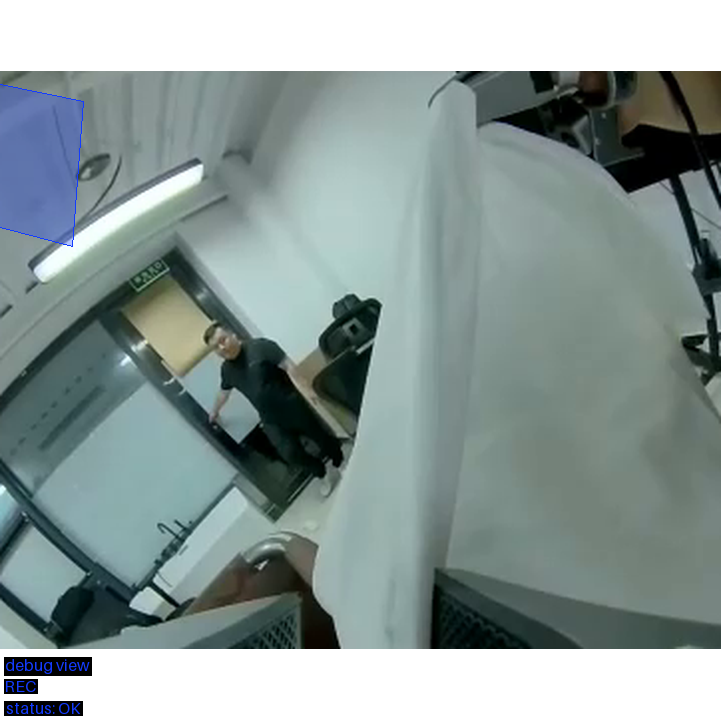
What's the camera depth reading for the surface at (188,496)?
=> 230 cm
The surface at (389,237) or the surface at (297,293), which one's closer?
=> The surface at (389,237)
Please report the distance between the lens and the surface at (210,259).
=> 257 cm
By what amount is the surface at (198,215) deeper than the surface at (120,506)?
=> 59 cm
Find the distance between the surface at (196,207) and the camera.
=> 249 cm
